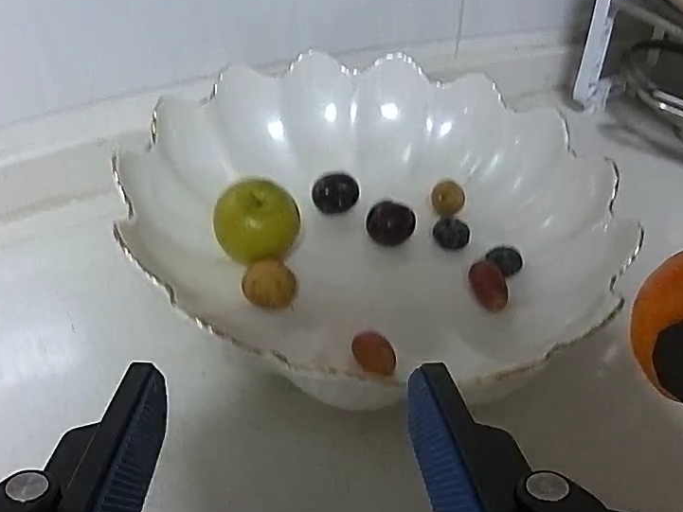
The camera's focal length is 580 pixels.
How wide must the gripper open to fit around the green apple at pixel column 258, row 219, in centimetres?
About 5 cm, judging by the image.
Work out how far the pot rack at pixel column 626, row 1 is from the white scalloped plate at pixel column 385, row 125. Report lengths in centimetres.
Somewhere around 25 cm.
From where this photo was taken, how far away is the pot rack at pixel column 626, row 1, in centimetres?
About 41 cm from the camera.
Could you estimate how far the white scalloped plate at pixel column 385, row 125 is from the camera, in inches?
Looks like 16 in.
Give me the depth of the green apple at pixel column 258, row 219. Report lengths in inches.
That's 12 in.
